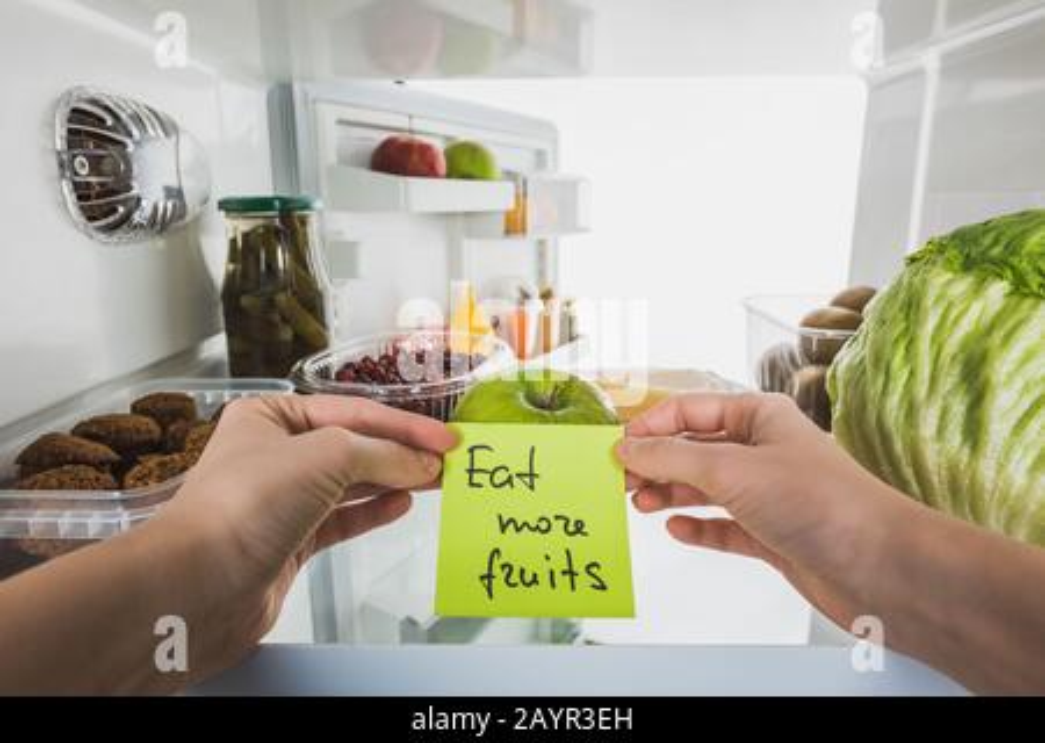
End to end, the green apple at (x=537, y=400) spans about 7.4 centimetres.
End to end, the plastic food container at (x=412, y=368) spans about 15.1 centimetres.
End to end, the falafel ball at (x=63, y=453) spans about 5.2 centimetres.
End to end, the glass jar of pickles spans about 12.7 centimetres.
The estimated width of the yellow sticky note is 8.1 centimetres.
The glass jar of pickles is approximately 7.6 centimetres in width.
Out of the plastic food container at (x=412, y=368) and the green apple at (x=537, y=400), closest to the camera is the green apple.
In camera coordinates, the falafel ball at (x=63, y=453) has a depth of 44.1 centimetres.
